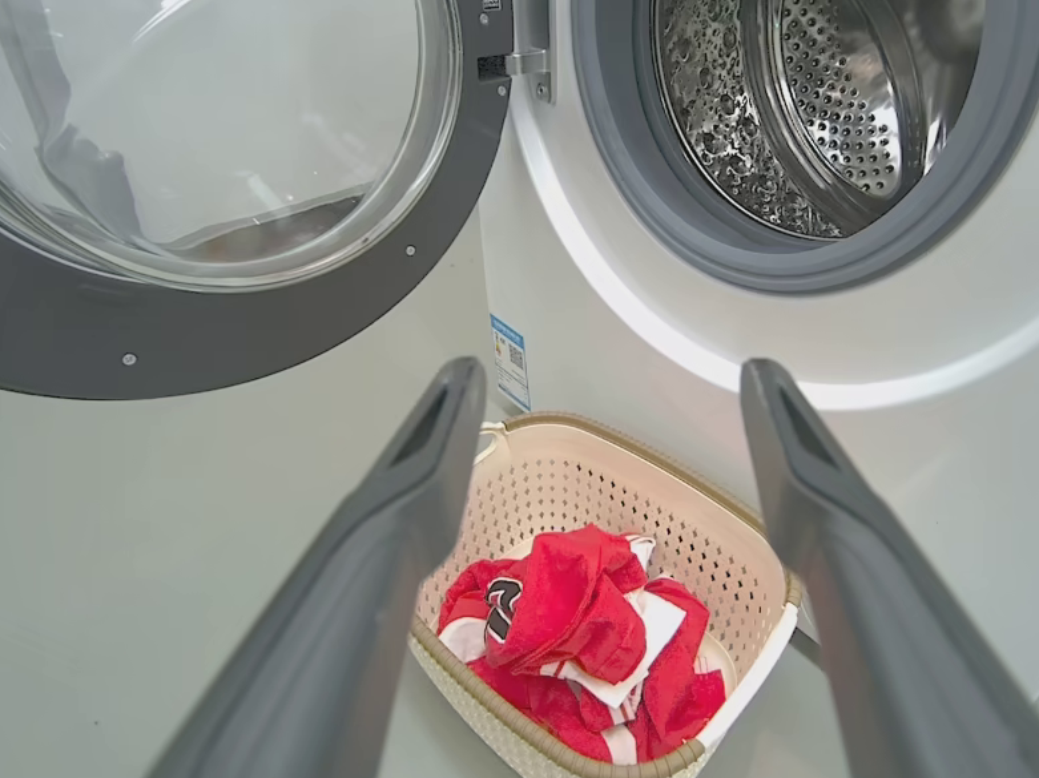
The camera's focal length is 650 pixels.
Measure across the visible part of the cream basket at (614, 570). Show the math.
True size ≈ 23.4 cm
Endpoints: (500, 756), (678, 467)
Apparent size = √((678 − 500)² + (756 − 467)²) = 339 px
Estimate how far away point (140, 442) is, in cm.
73.3
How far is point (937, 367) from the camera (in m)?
0.364
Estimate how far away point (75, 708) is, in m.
0.481
